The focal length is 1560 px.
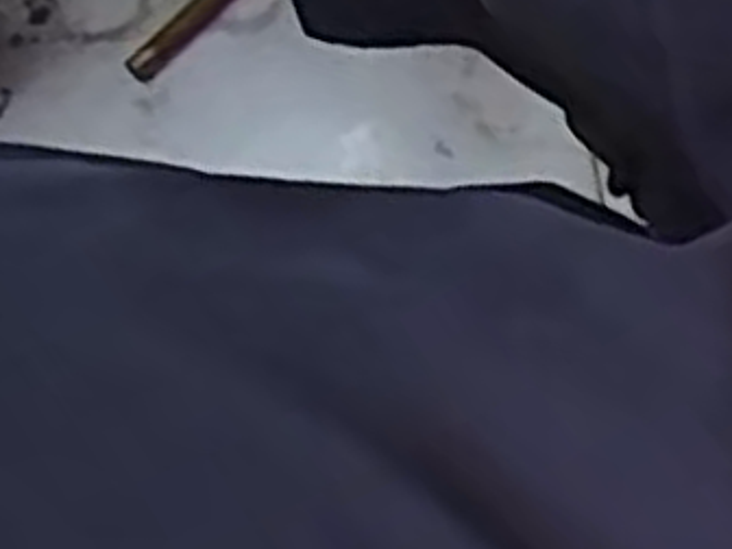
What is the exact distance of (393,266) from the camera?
0.35 meters

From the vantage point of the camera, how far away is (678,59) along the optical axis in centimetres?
44.8

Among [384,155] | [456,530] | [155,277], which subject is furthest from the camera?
[384,155]

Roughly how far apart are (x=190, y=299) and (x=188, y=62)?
1.545 feet

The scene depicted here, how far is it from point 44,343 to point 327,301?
6.1 cm

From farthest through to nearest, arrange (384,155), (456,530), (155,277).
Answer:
(384,155) → (155,277) → (456,530)

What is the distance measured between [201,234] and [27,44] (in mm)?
472

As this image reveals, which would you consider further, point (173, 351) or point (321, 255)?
point (321, 255)

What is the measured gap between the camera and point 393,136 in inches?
30.48

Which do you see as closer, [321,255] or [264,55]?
[321,255]

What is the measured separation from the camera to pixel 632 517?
301mm

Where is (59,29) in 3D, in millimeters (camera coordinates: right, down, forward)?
(-156, -125, 797)

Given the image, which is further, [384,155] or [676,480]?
[384,155]

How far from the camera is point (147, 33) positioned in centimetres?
78.2

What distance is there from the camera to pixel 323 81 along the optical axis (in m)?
0.79

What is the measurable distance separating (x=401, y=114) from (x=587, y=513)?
0.49m

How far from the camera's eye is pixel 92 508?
305 mm

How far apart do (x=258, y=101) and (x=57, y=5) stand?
0.380ft

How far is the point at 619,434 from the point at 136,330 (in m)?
0.10

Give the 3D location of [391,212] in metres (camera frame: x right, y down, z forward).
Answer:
(0.006, -0.016, 0.391)

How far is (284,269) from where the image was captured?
347 millimetres

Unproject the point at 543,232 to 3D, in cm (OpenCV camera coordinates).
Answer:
(4.1, -1.0, 36.4)

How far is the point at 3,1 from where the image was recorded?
802mm
